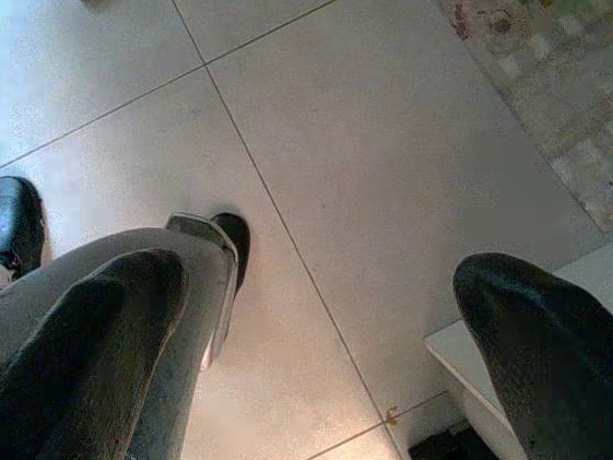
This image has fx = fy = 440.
Q: How far into the scene is the spot at pixel (x=492, y=308), counting from the camera?
(A) 4.2 cm (B) 8.7 cm
A: B
Q: does the spot at pixel (x=549, y=85) exceed 30 cm in distance from the camera
(A) Yes (B) No
A: A
Q: From the camera's point of view, is the spot at pixel (x=327, y=320) more than 30 cm away?
(A) No (B) Yes
A: B
Q: Determine whether the spot at pixel (x=178, y=200) or the spot at pixel (x=128, y=339) is closer to the camera.
(A) the spot at pixel (x=128, y=339) (B) the spot at pixel (x=178, y=200)
A: A
Q: Depth estimate for the spot at pixel (x=568, y=103), please.
(A) 27.3 cm (B) 62.9 cm (C) 41.4 cm
A: B
Q: How far into the scene is the spot at pixel (x=84, y=48), counting from the camera?
(A) 57.8 cm (B) 27.2 cm
A: A
Q: How much is the distance from the spot at pixel (x=84, y=48) to the spot at pixel (x=327, y=320)?
(A) 50.1 cm (B) 77.2 cm
A: A
